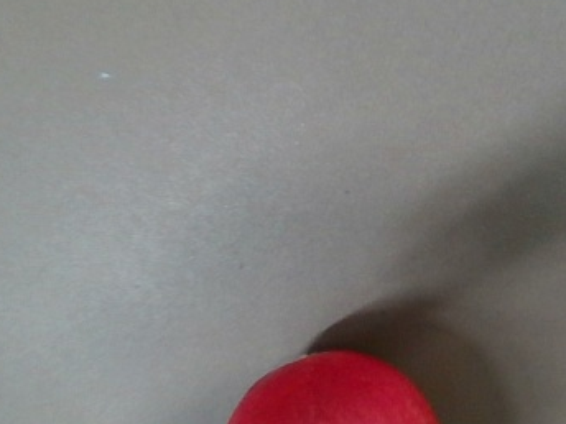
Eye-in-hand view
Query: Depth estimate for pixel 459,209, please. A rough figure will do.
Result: Roughly 8 in.
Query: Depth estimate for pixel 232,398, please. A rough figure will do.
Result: Roughly 10 in.
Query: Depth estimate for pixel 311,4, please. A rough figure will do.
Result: Roughly 8 in.
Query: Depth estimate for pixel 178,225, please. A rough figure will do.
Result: Roughly 9 in.
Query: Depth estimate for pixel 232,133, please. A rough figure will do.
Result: Roughly 9 in.
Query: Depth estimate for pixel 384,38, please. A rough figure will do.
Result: Roughly 8 in.
